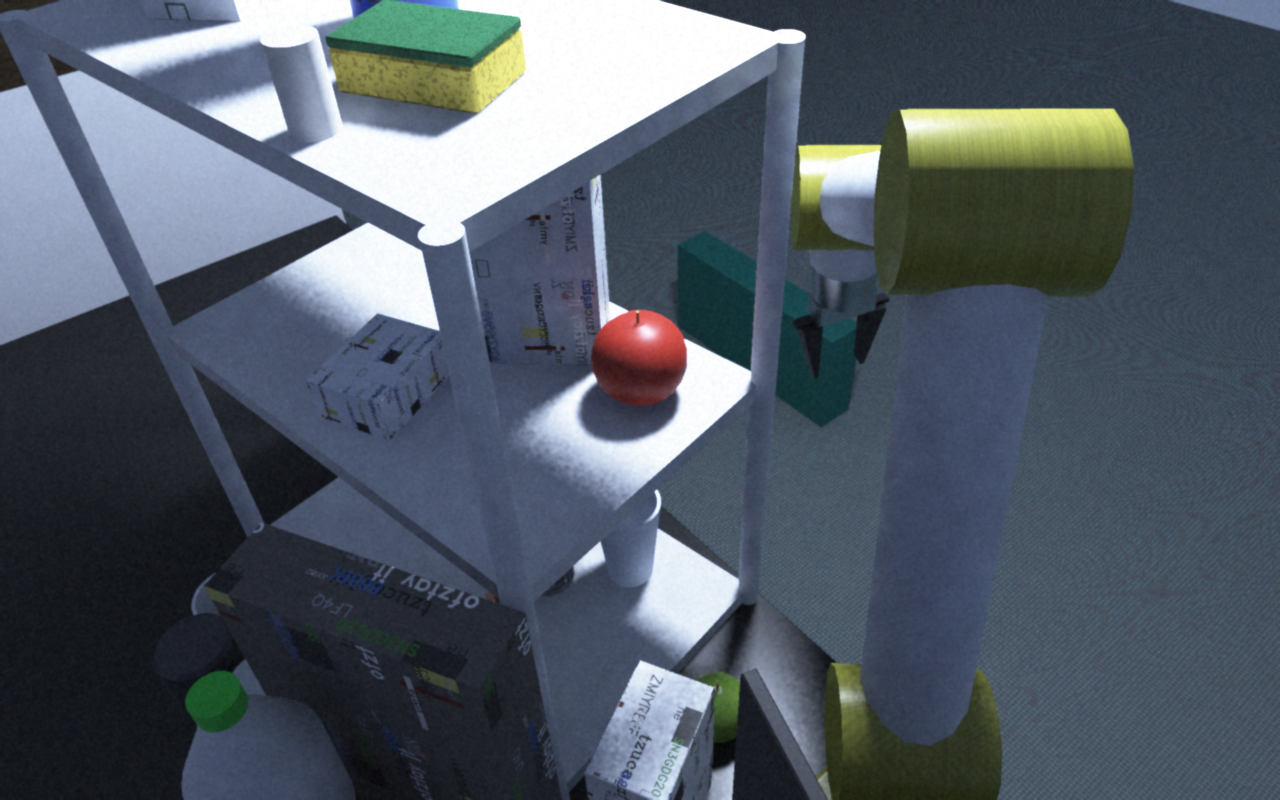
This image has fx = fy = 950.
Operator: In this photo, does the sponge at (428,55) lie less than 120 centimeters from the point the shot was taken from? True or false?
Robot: True.
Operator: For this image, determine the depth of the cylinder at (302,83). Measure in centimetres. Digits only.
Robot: 47.0
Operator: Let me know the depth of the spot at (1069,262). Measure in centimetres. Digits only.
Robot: 44.6
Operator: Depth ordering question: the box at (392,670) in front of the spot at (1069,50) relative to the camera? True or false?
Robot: True.
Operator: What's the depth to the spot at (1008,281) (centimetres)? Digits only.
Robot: 45.9
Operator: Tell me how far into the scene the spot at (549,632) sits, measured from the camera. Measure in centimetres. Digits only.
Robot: 90.9
